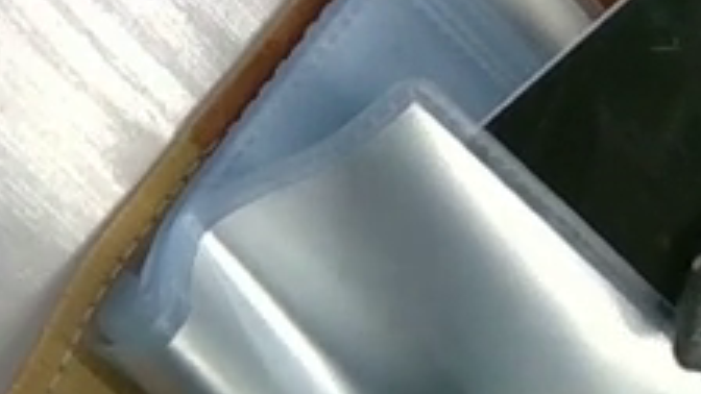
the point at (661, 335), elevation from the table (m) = 0.03
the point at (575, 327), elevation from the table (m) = 0.03
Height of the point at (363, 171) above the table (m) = 0.02
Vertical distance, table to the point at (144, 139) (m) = 0.00
